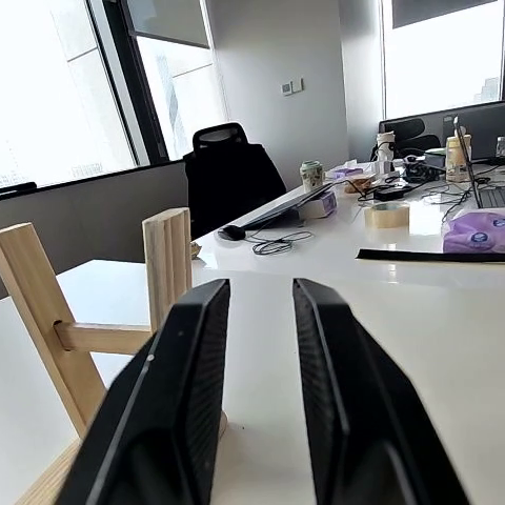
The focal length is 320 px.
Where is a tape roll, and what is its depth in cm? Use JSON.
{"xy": [386, 216], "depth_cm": 73.4}
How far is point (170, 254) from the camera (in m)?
0.19
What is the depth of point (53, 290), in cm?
26.2
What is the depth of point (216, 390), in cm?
7.6
